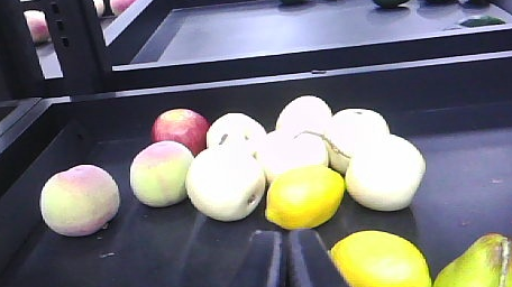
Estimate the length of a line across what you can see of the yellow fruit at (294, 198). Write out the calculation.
Actual size ~ 8.2 cm
Opposite edges: (266, 201), (343, 193)
Size in the image = sqrt((343 - 266)**2 + (201 - 193)**2) = 77 px
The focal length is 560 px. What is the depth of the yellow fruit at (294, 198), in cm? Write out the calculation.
Distance from the camera = focal length * actual size / size in the image = 560 * 8.2 / 77 = 59.6 cm
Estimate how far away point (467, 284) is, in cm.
40.0
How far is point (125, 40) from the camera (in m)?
1.147
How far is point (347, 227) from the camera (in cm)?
58.1
